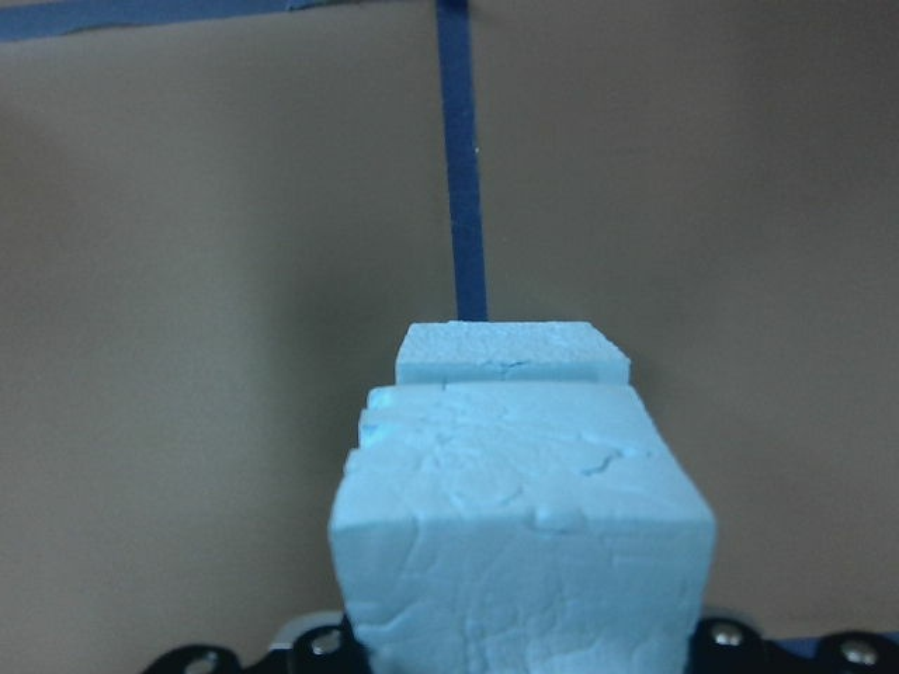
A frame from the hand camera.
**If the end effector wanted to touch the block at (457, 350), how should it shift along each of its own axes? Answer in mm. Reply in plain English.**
Shift 12 millimetres left, 52 millimetres up and 25 millimetres forward.

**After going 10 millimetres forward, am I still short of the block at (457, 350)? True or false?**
true

